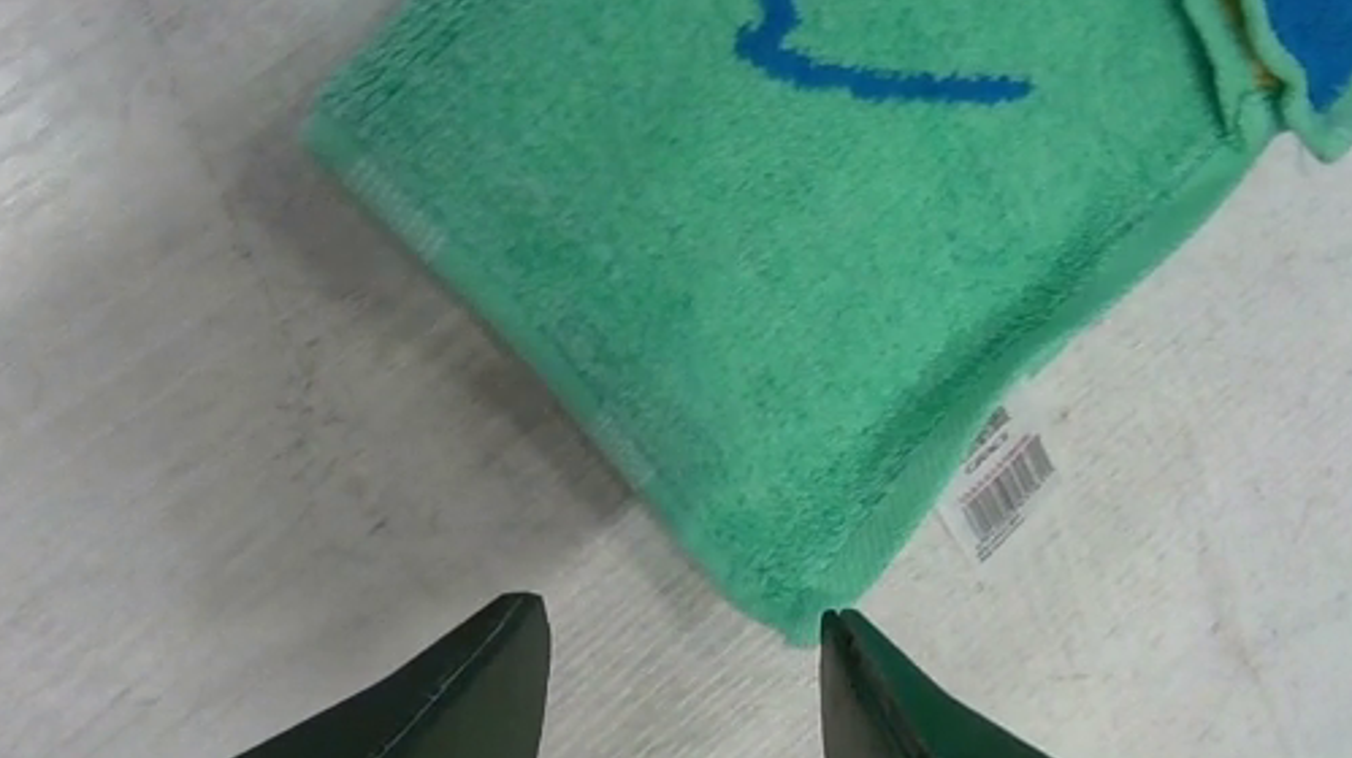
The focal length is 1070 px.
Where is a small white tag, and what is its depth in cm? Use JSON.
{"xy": [1006, 472], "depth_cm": 21.9}
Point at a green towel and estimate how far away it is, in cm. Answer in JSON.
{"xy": [784, 139], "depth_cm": 16.6}
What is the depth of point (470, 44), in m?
0.142
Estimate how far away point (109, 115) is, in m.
0.131
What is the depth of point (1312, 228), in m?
0.235
